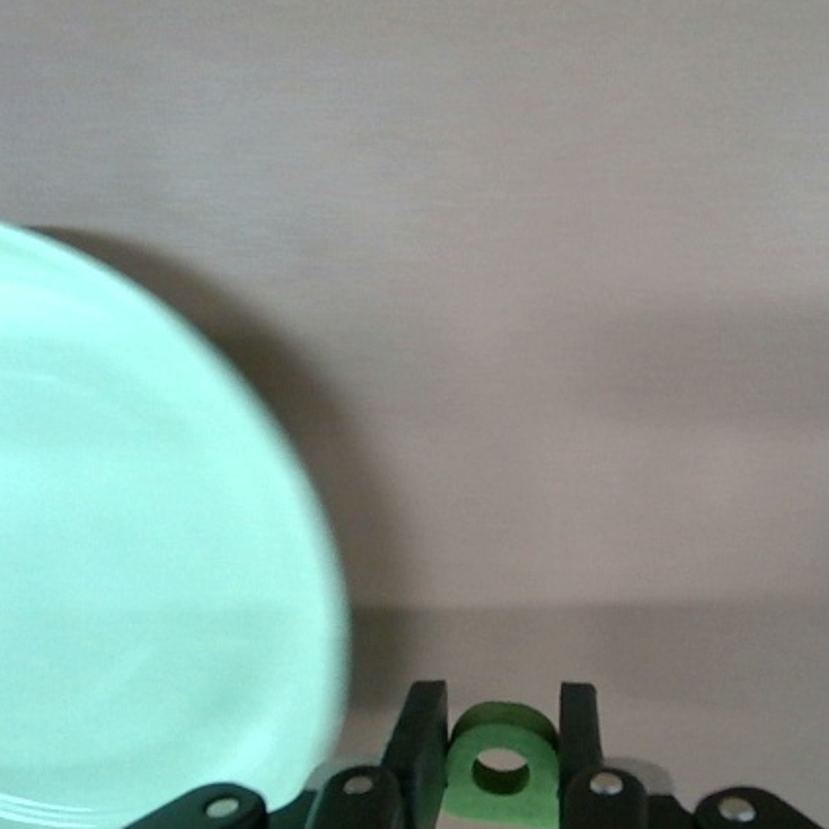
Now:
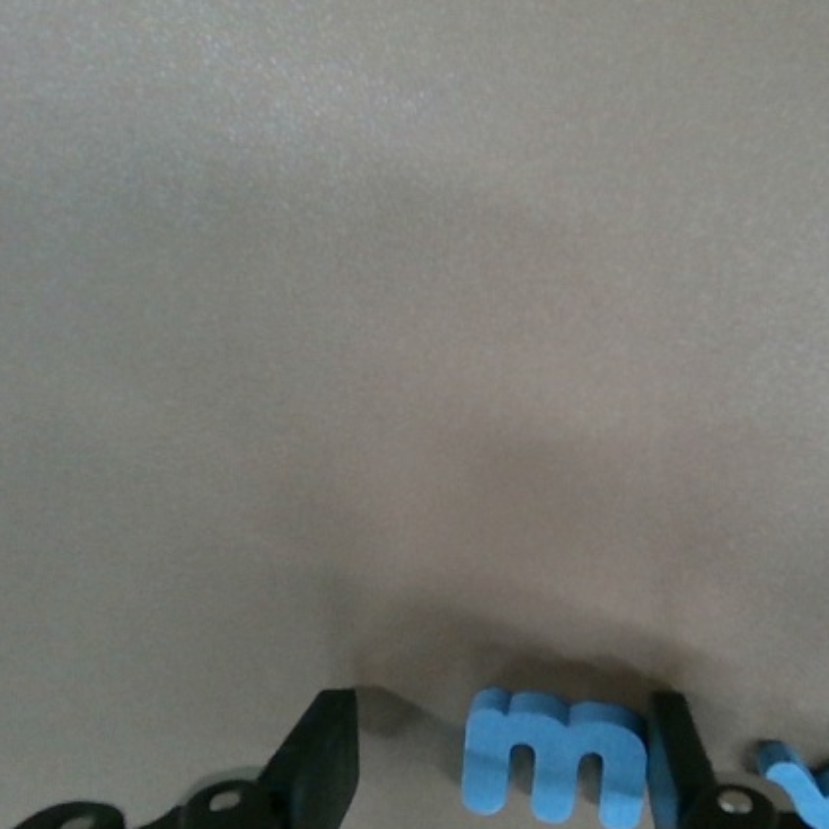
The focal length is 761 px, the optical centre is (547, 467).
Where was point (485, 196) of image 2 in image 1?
out of view
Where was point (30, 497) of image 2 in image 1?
out of view
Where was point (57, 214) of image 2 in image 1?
out of view
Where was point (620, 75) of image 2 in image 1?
out of view
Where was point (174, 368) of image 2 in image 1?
out of view
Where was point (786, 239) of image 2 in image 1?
out of view
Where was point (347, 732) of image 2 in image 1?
on the gripper
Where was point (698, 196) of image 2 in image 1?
out of view
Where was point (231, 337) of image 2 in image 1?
out of view
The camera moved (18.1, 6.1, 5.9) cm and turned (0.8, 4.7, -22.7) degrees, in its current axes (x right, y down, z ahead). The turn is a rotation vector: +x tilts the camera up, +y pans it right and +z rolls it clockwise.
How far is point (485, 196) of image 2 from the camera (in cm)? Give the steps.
Same point in image 1: out of view, so can't triangulate
Depth by eye ≈ 13.4 cm
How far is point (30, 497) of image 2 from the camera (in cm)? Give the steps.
Same point in image 1: out of view, so can't triangulate
Depth by eye ≈ 15.2 cm
